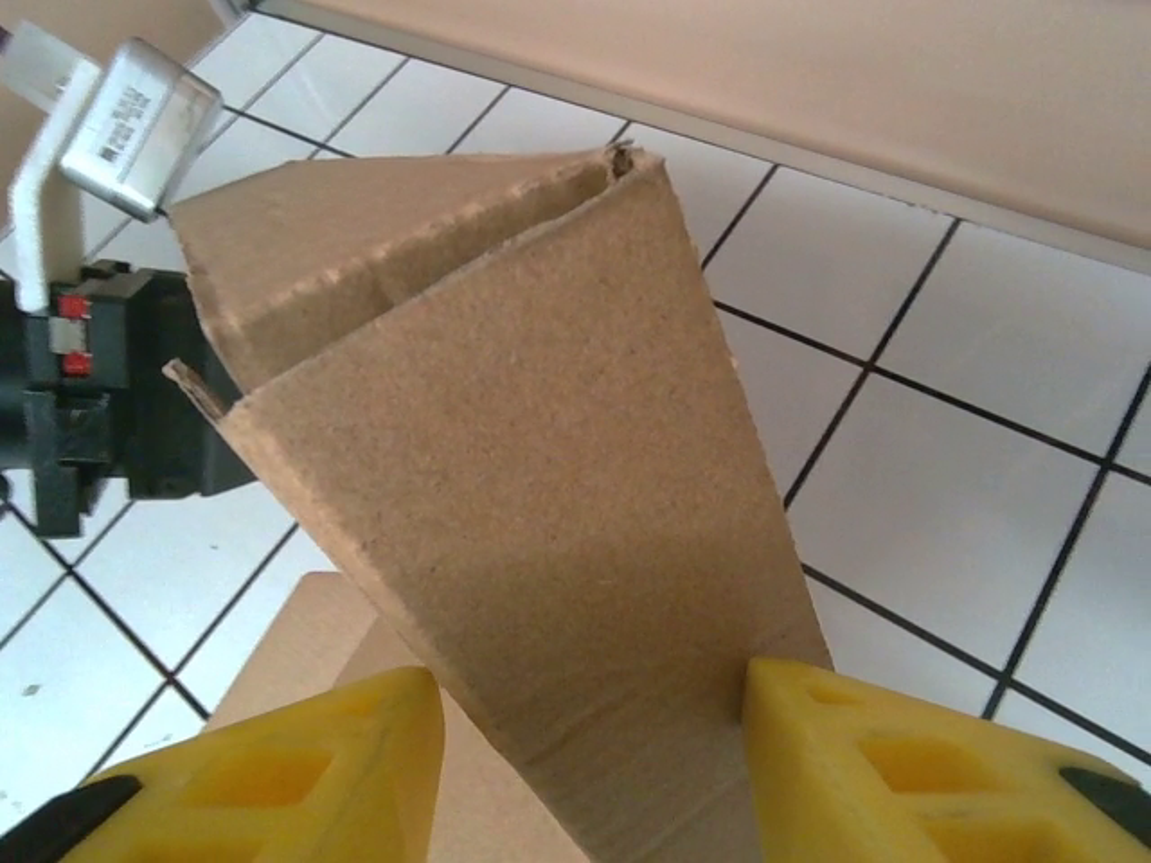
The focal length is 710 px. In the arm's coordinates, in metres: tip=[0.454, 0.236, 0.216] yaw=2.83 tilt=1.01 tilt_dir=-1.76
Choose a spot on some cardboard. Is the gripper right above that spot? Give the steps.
Cardboard: at (493, 409)
Spot straight below the gripper: (590, 701)
Gap right in the image ≈ 0.000 m
Gap up in the image ≈ 0.016 m
Image right, in the arm's axes = (cos(yaw), sin(yaw)) = (cos(2.83), sin(2.83)) = (-0.952, 0.307)
Image up, in the arm's axes = (-sin(yaw), cos(yaw)) = (-0.307, -0.952)
Move = gap right · image right + gap up · image up = 0.000 · (-0.952, 0.307) + 0.016 · (-0.307, -0.952) = (-0.005, -0.015) m
Target = tip + move = (0.454, 0.236) + (-0.005, -0.015) = (0.449, 0.221) m
Distance to move = √((-0.005)² + (-0.015)²) = 0.016 m
Lined up (within 0.02 m)? 0.016 < 0.02, so yes
